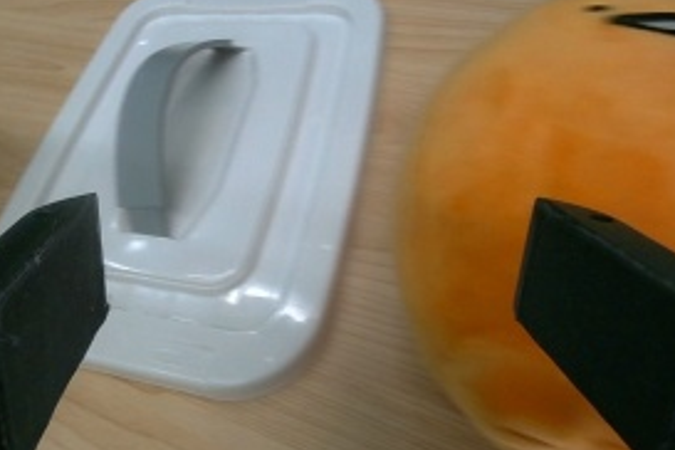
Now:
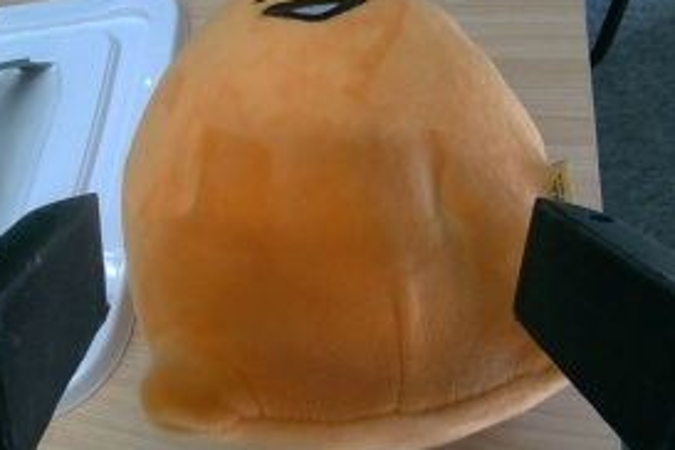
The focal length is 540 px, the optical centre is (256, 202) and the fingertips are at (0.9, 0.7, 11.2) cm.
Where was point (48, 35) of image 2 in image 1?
[240, 21]
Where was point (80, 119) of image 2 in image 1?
[278, 107]
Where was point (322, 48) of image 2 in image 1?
out of view
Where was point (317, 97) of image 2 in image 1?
out of view
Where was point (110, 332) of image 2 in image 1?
[309, 325]
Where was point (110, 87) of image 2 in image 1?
[308, 81]
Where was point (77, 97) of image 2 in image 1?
[275, 85]
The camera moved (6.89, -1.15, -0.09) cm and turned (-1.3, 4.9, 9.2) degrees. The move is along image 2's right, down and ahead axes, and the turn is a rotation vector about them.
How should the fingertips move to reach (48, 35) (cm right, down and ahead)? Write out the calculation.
Same point in image 1: (240, 21)
Lens distortion: small
Without the rotation = (240, 21) rotated by (1.3, -4.9, -9.2) degrees = (163, 14)
Disparity in x = 163 - 48 = 115 px
Pixels from centre = 163 - 256 = -93 px
Depth = (focal length * move right - pixels from centre * move ahead) / disparity = (540 * 6.89 - (-93) * (-0.09)) / 115 = (3720.6 - 8.37) / 115 = 3712.23 / 115 = 32.3 cm
Right of the camera = (x - centre x) * depth / focal length = (48 - 256) * 32.3 / 540 = -12.4 cm
Down from the camera = (y - centre y) * depth / focal length = (35 - 202) * 32.3 / 540 = -10.0 cm
Offset = (right, down, depth) - fingertips = (-12.4, -10.0, 32.3) - (0.9, 0.7, 11.2) = (-13.3, -10.7, 21.1) cm
Between the fingers? no
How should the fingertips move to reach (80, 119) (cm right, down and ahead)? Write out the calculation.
Same point in image 1: (278, 107)
Lens distortion: small
Without the rotation = (278, 107) rotated by (1.3, -4.9, -9.2) degrees = (215, 96)
Disparity in x = 215 - 80 = 135 px
Pixels from centre = 215 - 256 = -41 px
Depth = (focal length * move right - pixels from centre * move ahead) / disparity = (540 * 6.89 - (-41) * (-0.09)) / 135 = (3720.6 - 3.69) / 135 = 3716.91 / 135 = 27.5 cm
Right of the camera = (x - centre x) * depth / focal length = (80 - 256) * 27.5 / 540 = -9.0 cm
Down from the camera = (y - centre y) * depth / focal length = (119 - 202) * 27.5 / 540 = -4.2 cm
Offset = (right, down, depth) - fingertips = (-9.0, -4.2, 27.5) - (0.9, 0.7, 11.2) = (-9.9, -4.9, 16.3) cm
Between the fingers? no
